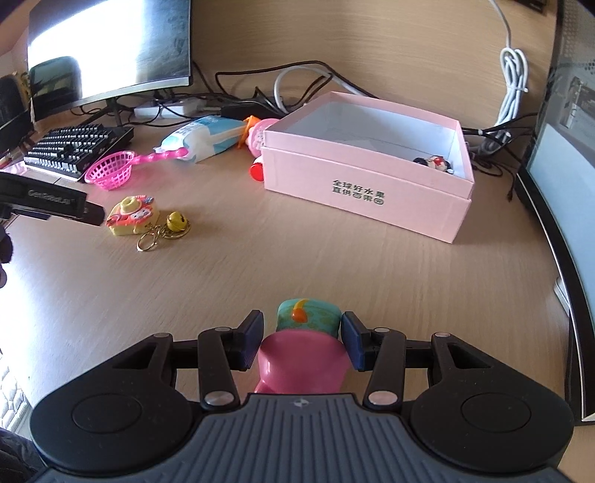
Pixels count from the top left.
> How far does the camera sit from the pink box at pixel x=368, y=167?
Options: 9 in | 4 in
9 in
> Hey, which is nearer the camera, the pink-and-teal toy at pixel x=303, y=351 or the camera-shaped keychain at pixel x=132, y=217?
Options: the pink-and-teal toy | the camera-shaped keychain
the pink-and-teal toy
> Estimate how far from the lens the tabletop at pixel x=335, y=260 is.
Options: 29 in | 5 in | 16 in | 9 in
9 in
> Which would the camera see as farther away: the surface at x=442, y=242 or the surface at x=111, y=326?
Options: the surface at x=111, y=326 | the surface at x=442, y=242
the surface at x=442, y=242
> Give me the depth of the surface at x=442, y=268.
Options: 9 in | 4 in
9 in
